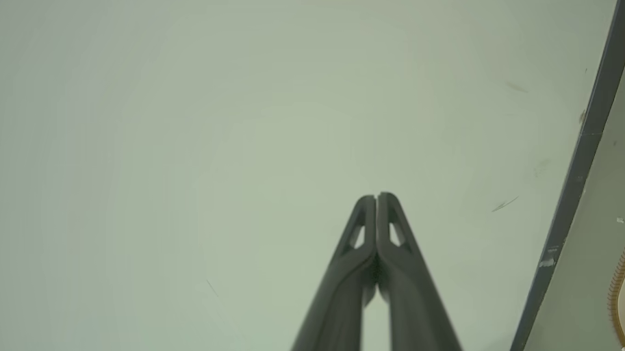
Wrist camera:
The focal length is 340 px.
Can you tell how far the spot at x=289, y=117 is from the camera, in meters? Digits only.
0.554

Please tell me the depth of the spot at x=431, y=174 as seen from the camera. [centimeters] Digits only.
62.3

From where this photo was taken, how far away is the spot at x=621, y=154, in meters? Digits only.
0.493

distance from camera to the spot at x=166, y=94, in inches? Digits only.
20.8

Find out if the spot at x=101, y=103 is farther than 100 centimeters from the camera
no

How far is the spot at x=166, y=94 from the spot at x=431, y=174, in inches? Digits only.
18.2

